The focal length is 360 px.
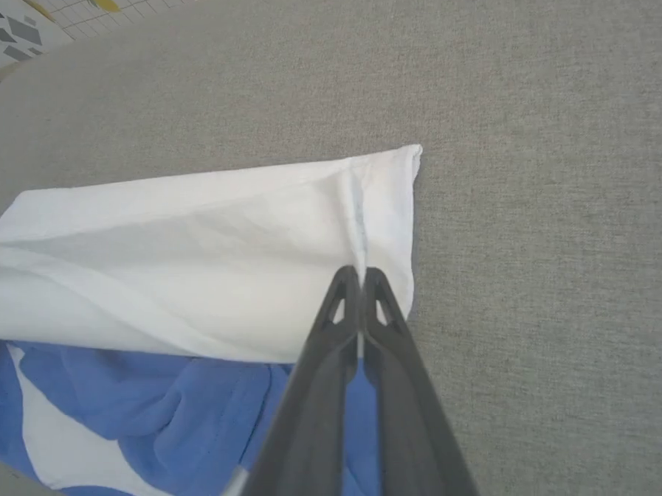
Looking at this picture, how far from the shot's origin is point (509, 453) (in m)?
0.144

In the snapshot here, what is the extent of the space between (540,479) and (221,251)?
0.170 meters

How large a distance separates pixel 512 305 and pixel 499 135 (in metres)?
0.090

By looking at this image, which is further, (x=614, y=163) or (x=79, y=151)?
(x=79, y=151)

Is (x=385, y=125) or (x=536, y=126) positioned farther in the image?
(x=385, y=125)

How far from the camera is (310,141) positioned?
23.0 cm

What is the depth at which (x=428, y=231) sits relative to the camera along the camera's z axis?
183 mm

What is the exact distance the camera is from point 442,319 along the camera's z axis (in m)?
0.168

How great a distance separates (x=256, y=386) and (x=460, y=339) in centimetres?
10.3

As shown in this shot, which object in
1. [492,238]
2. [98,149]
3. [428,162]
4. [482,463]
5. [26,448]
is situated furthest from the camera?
[98,149]

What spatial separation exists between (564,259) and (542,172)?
0.147 ft

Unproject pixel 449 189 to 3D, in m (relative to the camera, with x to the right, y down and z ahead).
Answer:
(0.062, -0.030, 0.186)

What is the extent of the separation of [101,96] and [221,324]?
0.306m

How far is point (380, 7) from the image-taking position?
0.839 ft

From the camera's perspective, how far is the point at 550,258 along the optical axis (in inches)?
6.27

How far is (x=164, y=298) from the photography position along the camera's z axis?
19.0 cm

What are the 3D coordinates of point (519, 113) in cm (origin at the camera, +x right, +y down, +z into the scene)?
(10.0, -7.2, 18.6)

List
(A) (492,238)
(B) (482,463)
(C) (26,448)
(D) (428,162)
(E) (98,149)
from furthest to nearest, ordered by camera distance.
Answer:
(E) (98,149), (C) (26,448), (D) (428,162), (A) (492,238), (B) (482,463)

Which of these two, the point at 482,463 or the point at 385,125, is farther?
the point at 385,125

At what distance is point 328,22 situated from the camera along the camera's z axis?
0.882ft

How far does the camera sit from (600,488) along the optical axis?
130mm

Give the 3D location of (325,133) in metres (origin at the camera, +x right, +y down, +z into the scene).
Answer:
(-0.003, -0.072, 0.228)

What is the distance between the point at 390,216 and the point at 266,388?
10.6cm
